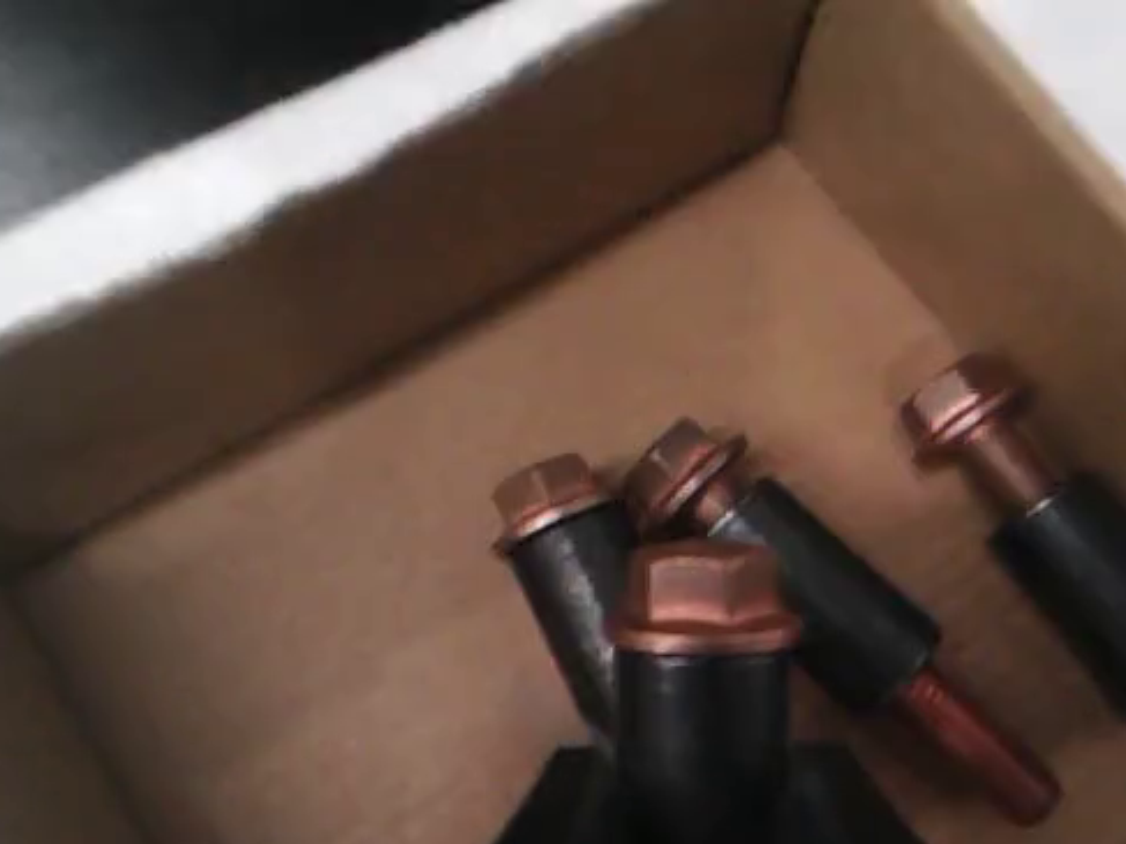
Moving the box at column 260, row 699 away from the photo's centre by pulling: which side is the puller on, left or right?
left

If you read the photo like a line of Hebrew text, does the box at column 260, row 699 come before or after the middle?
after

